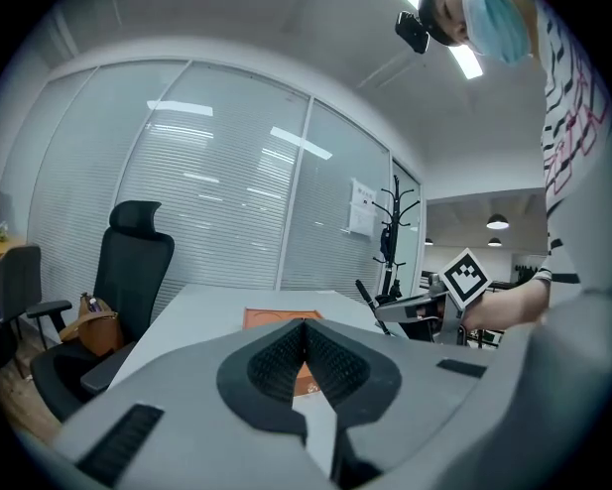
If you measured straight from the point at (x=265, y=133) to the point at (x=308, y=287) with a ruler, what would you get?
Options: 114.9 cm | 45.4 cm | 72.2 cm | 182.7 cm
114.9 cm
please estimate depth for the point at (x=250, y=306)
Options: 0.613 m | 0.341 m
0.613 m
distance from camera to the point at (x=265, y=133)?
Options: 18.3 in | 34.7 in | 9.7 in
34.7 in
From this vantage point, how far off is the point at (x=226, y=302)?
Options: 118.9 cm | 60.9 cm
60.9 cm
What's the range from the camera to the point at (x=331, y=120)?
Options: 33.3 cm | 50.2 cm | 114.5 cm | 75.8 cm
114.5 cm
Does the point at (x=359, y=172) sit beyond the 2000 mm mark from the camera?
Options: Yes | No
No
